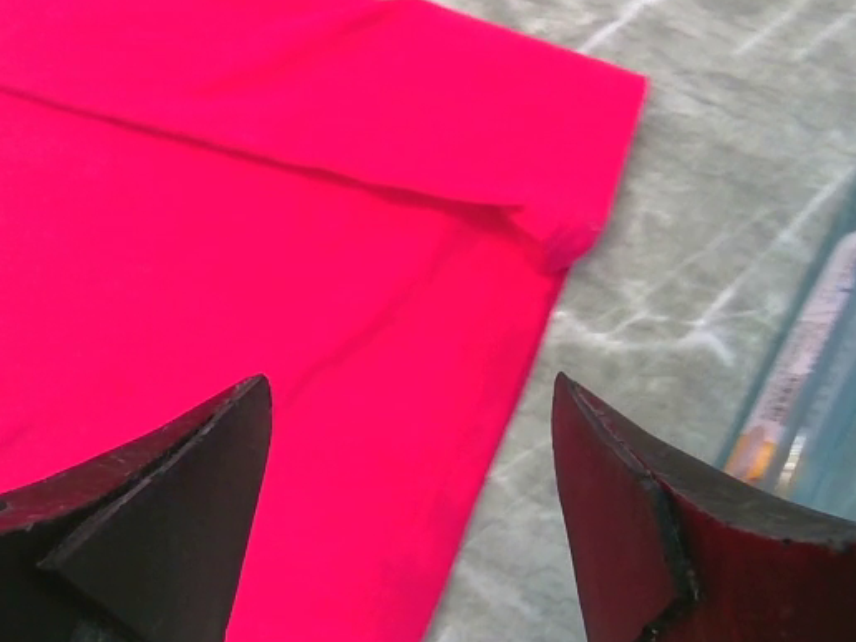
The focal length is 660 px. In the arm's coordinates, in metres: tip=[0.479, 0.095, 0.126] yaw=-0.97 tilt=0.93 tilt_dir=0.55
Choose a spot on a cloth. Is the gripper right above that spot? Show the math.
Cloth: at (191, 166)
Spot straight below the gripper: (402, 374)
Error right in the image ≈ -0.082 m
Error up in the image ≈ 0.080 m
Image right, in the arm's axes = (cos(yaw), sin(yaw)) = (cos(-0.97), sin(-0.97)) = (0.565, -0.825)
Image up, in the arm's axes = (-sin(yaw), cos(yaw)) = (0.825, 0.565)
Move = error right × image right + error up × image up = -0.082 × (0.565, -0.825) + 0.080 × (0.825, 0.565) = (0.020, 0.113) m
Goal = tip + move = (0.479, 0.095) + (0.020, 0.113) = (0.499, 0.208) m
Length of the move = √(0.020² + 0.113²) = 0.115 m
Lined up (within 0.02 m)? 0.115 ≥ 0.02, so no
